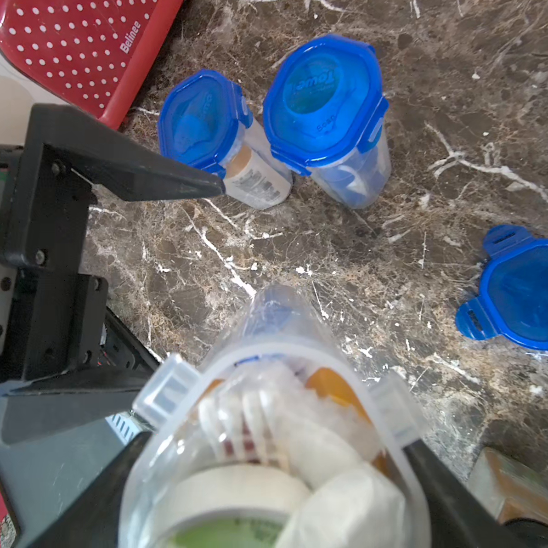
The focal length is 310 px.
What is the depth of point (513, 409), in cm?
27.0
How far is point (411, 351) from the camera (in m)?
0.309
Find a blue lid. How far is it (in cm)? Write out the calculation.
Pixel: (326, 104)
Opposite edges: (263, 123), (382, 82)
Size in pixels = √((382 - 263)² + (123 - 82)²) = 126 px
Actual size ≈ 8.5 cm
Distance = focal length · actual size / size in pixels = 310 · 8.5 / 126 = 20.9 cm
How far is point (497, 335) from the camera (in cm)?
28.0
